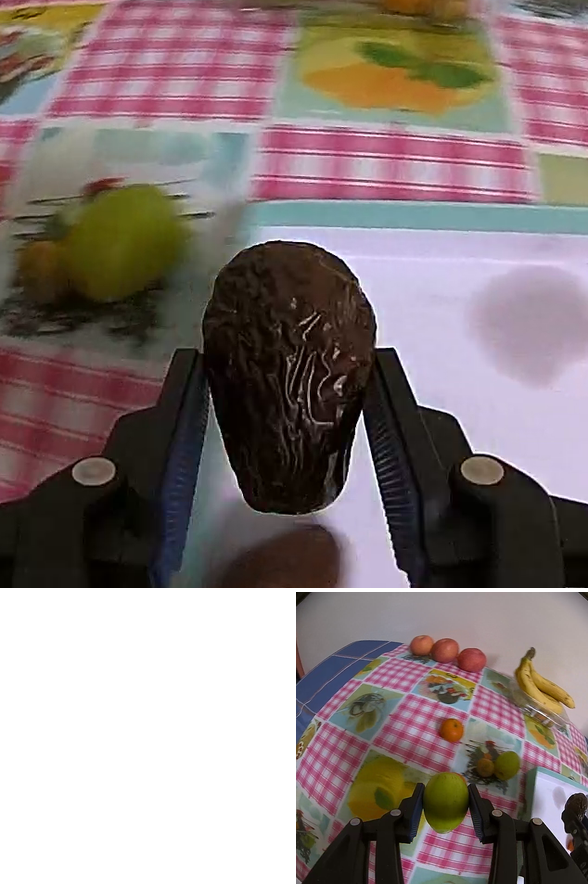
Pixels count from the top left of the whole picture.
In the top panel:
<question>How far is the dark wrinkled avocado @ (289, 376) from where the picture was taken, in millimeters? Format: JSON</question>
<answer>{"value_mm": 102}</answer>
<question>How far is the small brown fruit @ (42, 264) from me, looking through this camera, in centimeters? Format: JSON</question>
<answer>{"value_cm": 20.9}</answer>
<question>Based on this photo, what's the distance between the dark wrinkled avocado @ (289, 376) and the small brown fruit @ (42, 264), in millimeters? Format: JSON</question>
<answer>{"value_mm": 143}</answer>
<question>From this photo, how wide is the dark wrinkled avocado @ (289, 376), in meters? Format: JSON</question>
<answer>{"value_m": 0.031}</answer>
